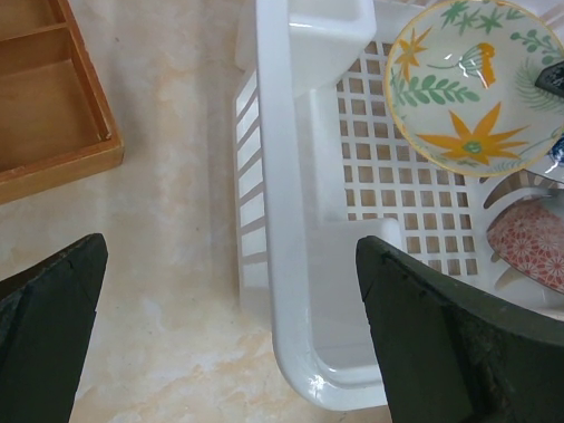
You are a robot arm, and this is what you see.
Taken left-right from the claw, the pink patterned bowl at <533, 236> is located 23 cm right.
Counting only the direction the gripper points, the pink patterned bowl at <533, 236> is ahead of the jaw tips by 10 cm.
